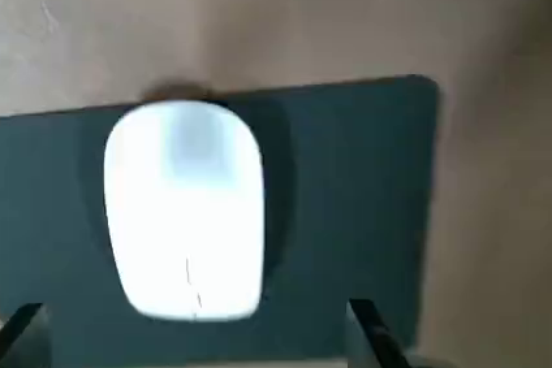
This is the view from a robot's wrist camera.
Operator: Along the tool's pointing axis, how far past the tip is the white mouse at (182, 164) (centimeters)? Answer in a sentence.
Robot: Along where the gripper points, the separation between its tips and the white mouse at (182, 164) is 2.7 centimeters.
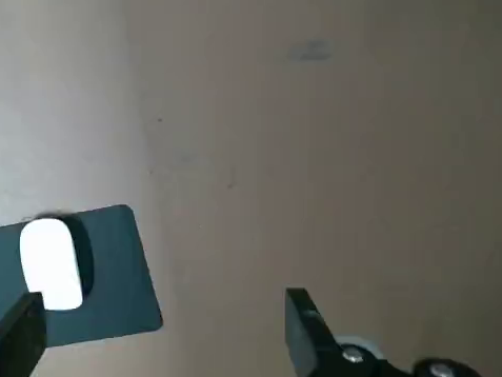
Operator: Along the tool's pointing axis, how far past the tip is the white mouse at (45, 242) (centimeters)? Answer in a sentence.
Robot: Along where the gripper points, the separation between its tips and the white mouse at (45, 242) is 26.2 centimeters.
